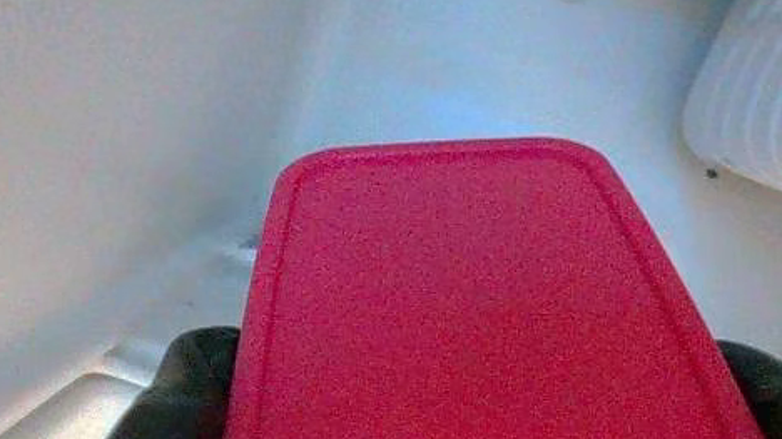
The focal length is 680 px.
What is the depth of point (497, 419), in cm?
7.2
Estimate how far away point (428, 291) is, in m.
0.09
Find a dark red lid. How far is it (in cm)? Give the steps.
Position in the image: (495, 383)
Opposite edges: (228, 413), (736, 386)
Size in pixels = √((736 − 228)² + (413 − 386)²) = 509 px
Actual size ≈ 5.5 cm
Distance = focal length × actual size ÷ size in pixels = 680 × 5.5 ÷ 509 = 7.3 cm
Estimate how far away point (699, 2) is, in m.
0.27
